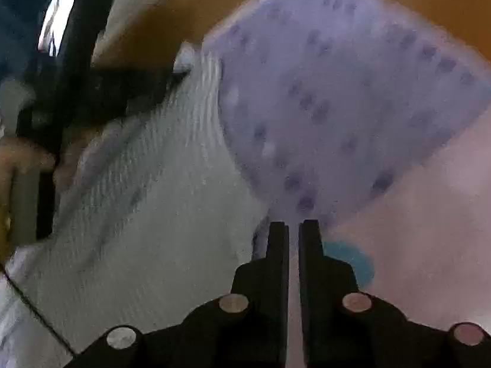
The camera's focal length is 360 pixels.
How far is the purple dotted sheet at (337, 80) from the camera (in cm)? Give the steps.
Real size ≈ 16.3 cm
Opposite edges: (236, 160), (418, 17)
Size in the image = √((418 − 236)² + (160 − 17)²) = 231 px
Distance = focal length × real size / size in the image = 360 × 16.3 / 231 = 25.4 cm
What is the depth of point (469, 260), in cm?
13.5
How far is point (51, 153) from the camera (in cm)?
19.8
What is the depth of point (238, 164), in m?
0.25
